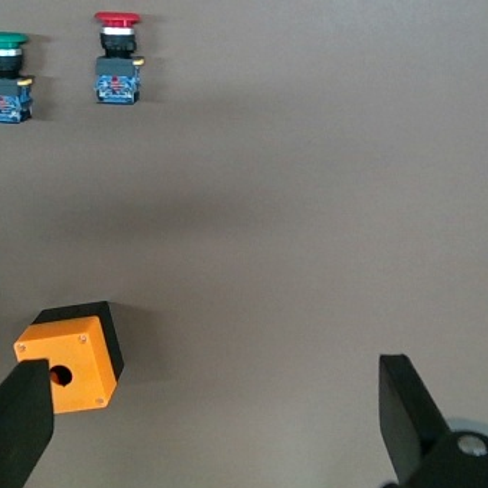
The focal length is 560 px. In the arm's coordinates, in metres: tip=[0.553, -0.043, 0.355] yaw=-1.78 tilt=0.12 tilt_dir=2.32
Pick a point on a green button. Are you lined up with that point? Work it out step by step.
Green button: pixel (5, 77)
Spot straight below the gripper: (262, 146)
Error right in the image: about -0.225 m
Error up in the image: about 0.068 m
Image right, in the arm's axes = (cos(yaw), sin(yaw)) = (cos(-1.78), sin(-1.78)) = (-0.208, -0.978)
Image up, in the arm's axes = (-sin(yaw), cos(yaw)) = (0.978, -0.208)
Move = error right * image right + error up * image up = -0.225 * (-0.208, -0.978) + 0.068 * (0.978, -0.208) = (0.113, 0.206) m
Goal = tip + move = (0.553, -0.043) + (0.113, 0.206) = (0.666, 0.163) m
Length of the move = sqrt(0.113^2 + 0.206^2) = 0.235 m
Lined up (within 0.02 m)? 0.235 >= 0.02, so no
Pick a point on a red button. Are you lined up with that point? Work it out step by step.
Red button: pixel (120, 61)
Spot straight below the gripper: (262, 146)
Error right in the image: about -0.120 m
Error up in the image: about 0.080 m
Image right, in the arm's axes = (cos(yaw), sin(yaw)) = (cos(-1.78), sin(-1.78)) = (-0.208, -0.978)
Image up, in the arm's axes = (-sin(yaw), cos(yaw)) = (0.978, -0.208)
Move = error right * image right + error up * image up = -0.120 * (-0.208, -0.978) + 0.080 * (0.978, -0.208) = (0.103, 0.101) m
Goal = tip + move = (0.553, -0.043) + (0.103, 0.101) = (0.656, 0.058) m
Length of the move = sqrt(0.103^2 + 0.101^2) = 0.144 m
Lined up (within 0.02 m)? 0.144 >= 0.02, so no
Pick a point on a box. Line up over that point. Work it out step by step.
Box: pixel (69, 357)
Spot straight below the gripper: (262, 146)
Error right in the image: about -0.174 m
Error up in the image: about -0.183 m
Image right, in the arm's axes = (cos(yaw), sin(yaw)) = (cos(-1.78), sin(-1.78)) = (-0.208, -0.978)
Image up, in the arm's axes = (-sin(yaw), cos(yaw)) = (0.978, -0.208)
Move = error right * image right + error up * image up = -0.174 * (-0.208, -0.978) + (-0.183) * (0.978, -0.208) = (-0.143, 0.208) m
Goal = tip + move = (0.553, -0.043) + (-0.143, 0.208) = (0.410, 0.165) m
Length of the move = sqrt((-0.143)^2 + 0.208^2) = 0.252 m
Lined up before moving (within 0.02 m)? 0.252 >= 0.02, so no
